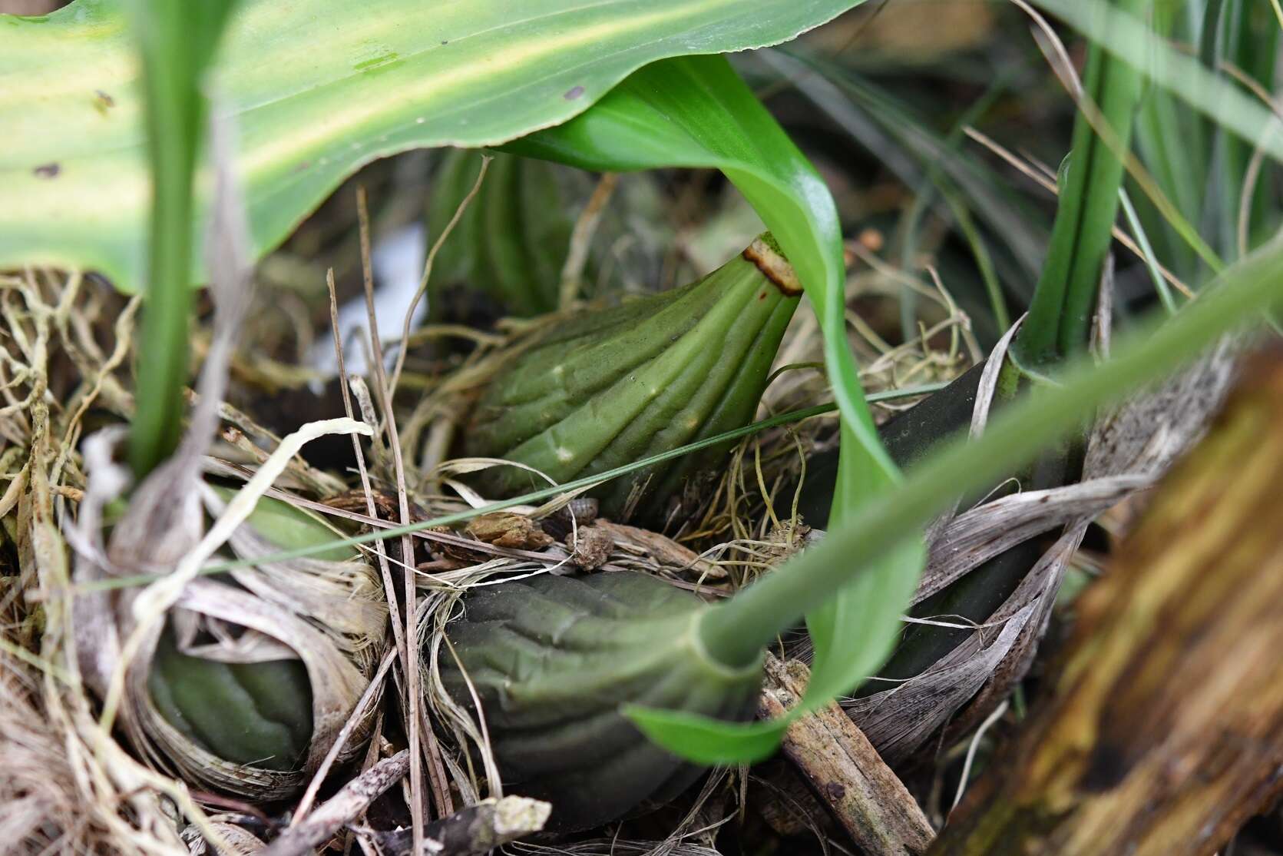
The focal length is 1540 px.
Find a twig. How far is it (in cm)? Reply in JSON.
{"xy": [428, 272], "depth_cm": 27.0}
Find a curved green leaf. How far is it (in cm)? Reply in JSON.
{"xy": [810, 241], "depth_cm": 21.6}
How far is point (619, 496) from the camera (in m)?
0.248
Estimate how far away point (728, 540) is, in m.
0.254
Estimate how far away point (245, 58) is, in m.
0.231
